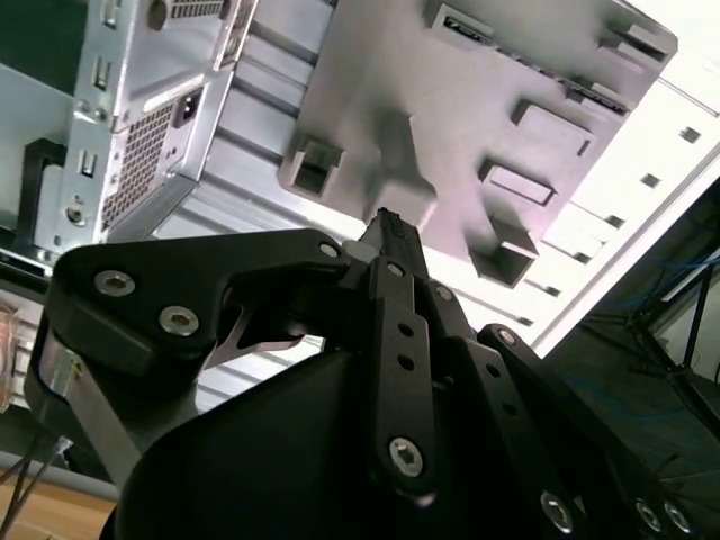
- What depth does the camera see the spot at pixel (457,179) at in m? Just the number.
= 0.343
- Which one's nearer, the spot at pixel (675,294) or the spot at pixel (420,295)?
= spot at pixel (420,295)
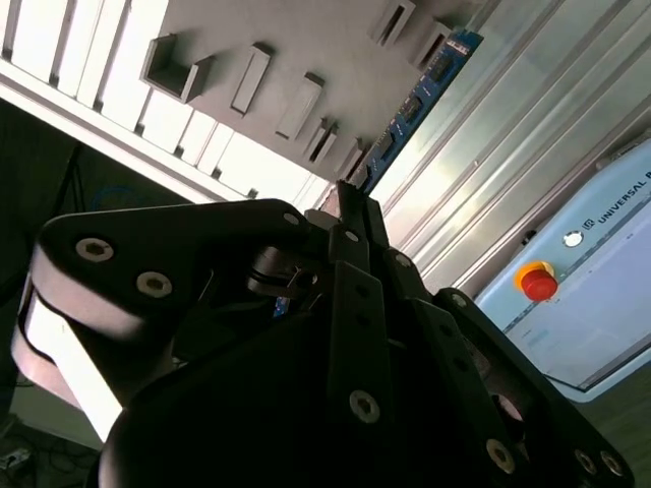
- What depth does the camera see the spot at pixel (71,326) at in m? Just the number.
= 0.073
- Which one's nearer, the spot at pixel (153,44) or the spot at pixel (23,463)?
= spot at pixel (153,44)
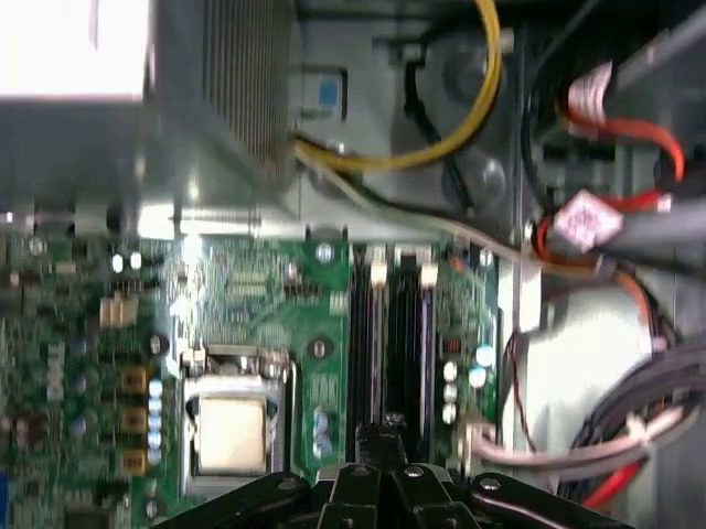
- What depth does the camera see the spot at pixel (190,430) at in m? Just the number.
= 0.194
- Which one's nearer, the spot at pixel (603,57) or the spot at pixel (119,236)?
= spot at pixel (603,57)
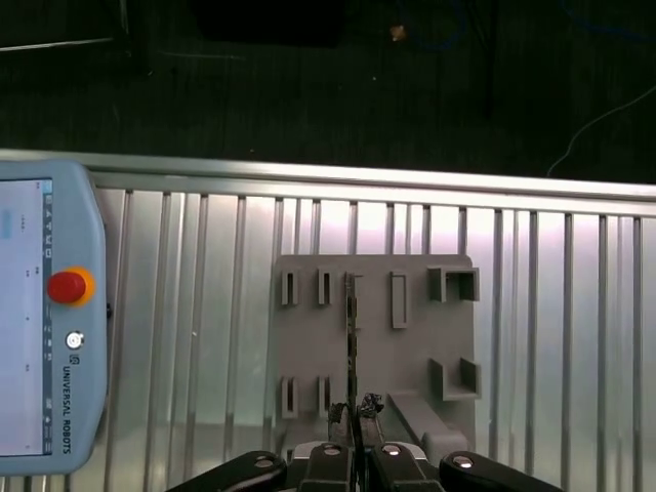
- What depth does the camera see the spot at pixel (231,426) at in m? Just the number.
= 0.417
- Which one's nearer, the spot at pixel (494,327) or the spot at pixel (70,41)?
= spot at pixel (494,327)
